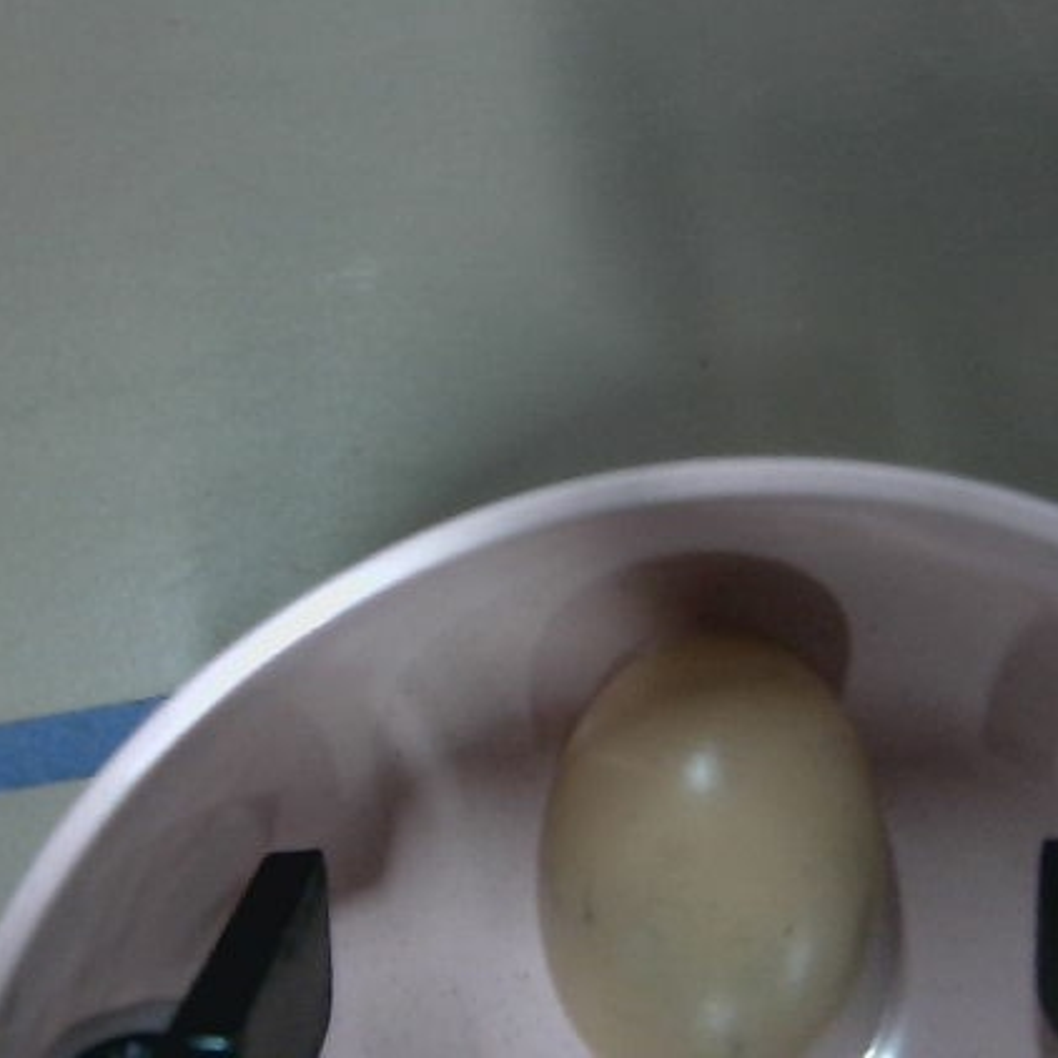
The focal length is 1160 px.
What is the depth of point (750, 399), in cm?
17.1
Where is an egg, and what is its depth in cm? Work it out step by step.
Pixel: (713, 868)
Edges: (540, 847), (883, 847)
Size in the image = 883 - 540 = 343 px
Actual size ~ 4.3 cm
Distance = focal length * actual size / size in the image = 1160 * 4.3 / 343 = 14.5 cm
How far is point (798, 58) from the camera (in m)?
0.17
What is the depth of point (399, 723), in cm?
15.6
